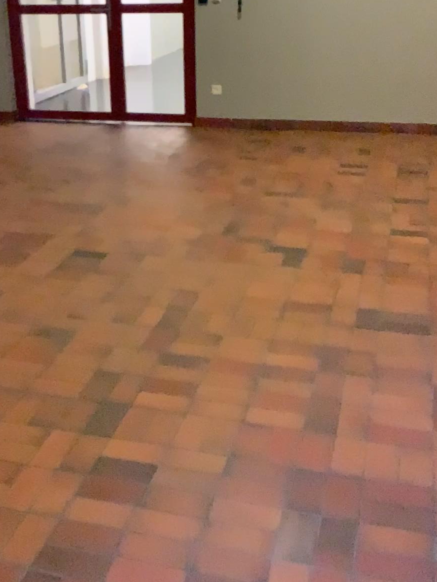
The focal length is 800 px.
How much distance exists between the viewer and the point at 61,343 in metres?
3.32

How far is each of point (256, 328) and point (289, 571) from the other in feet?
4.71

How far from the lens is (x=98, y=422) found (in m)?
2.78

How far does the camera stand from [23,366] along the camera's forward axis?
10.3ft

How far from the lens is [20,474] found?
250 cm

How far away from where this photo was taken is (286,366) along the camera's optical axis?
317cm

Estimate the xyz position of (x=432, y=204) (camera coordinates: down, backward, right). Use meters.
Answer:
(-0.53, -4.98, 1.30)

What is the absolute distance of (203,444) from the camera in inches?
105

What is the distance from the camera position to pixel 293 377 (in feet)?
10.1

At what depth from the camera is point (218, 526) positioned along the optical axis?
230cm

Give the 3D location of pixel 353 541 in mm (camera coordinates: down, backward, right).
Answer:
(668, -2252, 358)

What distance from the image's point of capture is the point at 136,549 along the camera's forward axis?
221cm

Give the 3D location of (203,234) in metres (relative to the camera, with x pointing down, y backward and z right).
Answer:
(-0.32, -4.54, -0.08)
